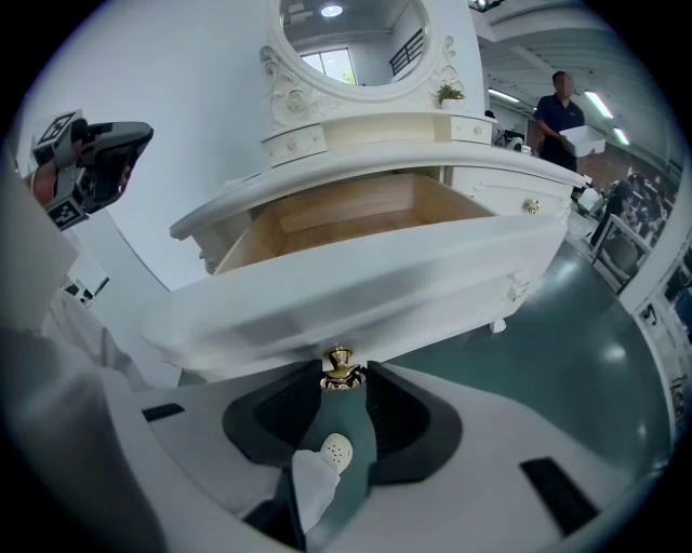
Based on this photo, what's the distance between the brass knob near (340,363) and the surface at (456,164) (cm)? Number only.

29.1

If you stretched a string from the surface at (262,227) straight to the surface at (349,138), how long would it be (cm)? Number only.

40.9

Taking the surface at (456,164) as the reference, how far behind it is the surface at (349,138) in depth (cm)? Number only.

21.5

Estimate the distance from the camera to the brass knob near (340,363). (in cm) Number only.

10.1

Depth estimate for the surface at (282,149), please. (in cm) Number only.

35.3

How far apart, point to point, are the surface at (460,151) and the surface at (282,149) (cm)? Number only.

41.8

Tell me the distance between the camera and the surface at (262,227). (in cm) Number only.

22.1

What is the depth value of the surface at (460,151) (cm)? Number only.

16.7

